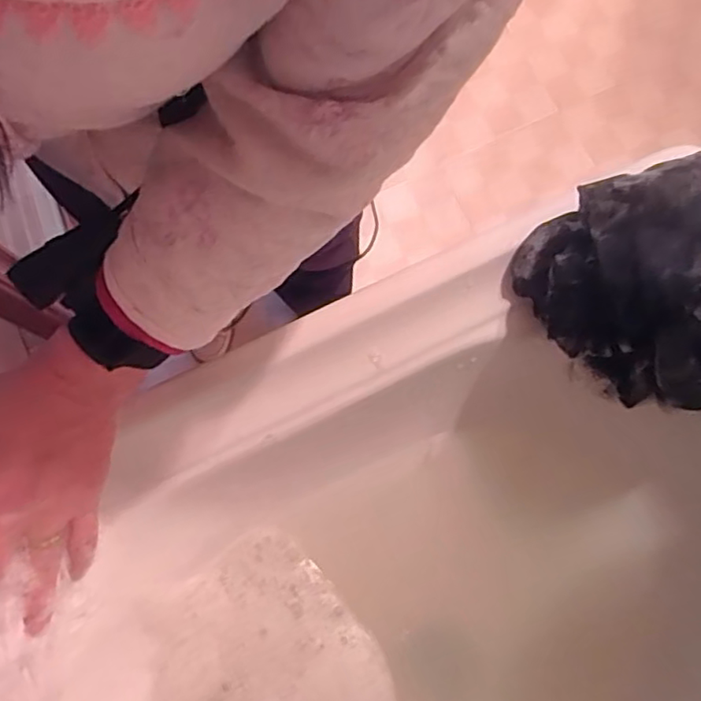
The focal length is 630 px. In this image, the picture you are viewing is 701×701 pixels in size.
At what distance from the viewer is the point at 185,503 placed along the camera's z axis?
435mm

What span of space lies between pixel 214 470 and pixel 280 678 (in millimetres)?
163

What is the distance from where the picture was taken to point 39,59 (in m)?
0.19

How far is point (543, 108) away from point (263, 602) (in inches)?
50.22

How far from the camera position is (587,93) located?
1385 millimetres

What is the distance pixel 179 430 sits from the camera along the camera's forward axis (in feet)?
1.36

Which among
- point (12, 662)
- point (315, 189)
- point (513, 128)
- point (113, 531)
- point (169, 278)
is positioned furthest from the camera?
point (513, 128)

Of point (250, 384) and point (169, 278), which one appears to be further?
point (250, 384)

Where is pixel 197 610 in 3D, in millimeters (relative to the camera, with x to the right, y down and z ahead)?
(-113, 192, 478)

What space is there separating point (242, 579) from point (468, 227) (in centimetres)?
100.7

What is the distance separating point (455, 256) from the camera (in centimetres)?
43.0

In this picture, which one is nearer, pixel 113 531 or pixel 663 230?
pixel 663 230

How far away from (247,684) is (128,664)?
8.5 cm

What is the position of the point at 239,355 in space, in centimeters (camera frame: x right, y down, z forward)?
(-7.5, 0.3, 42.6)

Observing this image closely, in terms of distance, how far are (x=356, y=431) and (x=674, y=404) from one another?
225mm

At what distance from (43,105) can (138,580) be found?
1.109 ft

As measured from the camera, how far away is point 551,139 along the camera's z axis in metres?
1.35

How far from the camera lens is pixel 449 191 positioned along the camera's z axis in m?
1.32

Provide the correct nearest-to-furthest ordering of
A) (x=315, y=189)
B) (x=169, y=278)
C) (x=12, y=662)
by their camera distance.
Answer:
(x=315, y=189) → (x=169, y=278) → (x=12, y=662)

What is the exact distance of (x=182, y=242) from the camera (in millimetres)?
320

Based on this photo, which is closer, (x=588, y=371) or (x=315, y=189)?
(x=315, y=189)

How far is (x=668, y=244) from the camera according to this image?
1.159 ft

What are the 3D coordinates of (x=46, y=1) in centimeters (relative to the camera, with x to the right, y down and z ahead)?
(-8.4, -9.7, 17.2)
